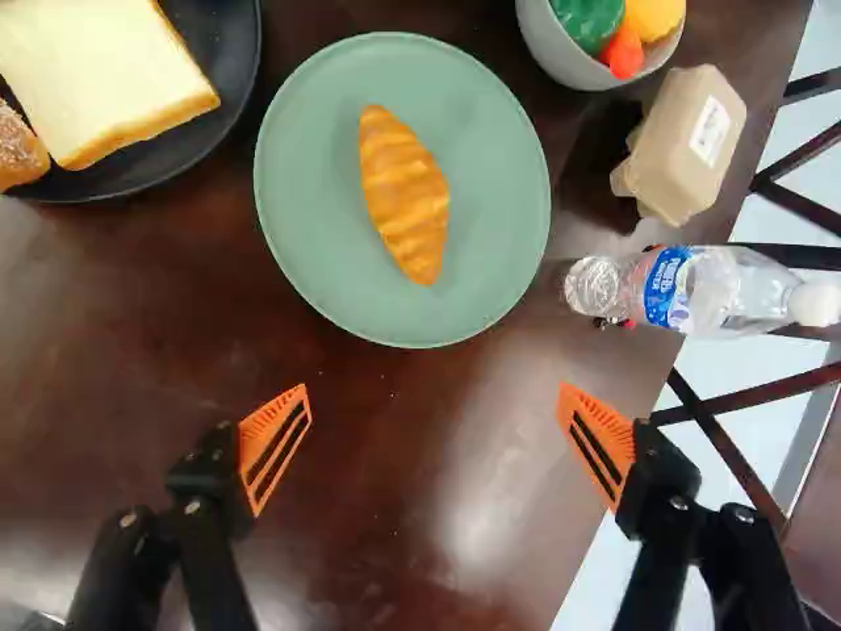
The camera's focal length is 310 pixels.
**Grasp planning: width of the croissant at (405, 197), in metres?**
0.06 m.

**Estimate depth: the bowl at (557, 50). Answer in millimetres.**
258 mm.

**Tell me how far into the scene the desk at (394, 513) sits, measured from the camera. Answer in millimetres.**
306 mm.

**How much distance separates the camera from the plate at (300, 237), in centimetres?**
25 cm.

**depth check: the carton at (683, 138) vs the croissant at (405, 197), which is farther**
The carton.

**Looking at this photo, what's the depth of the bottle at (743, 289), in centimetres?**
20 cm.

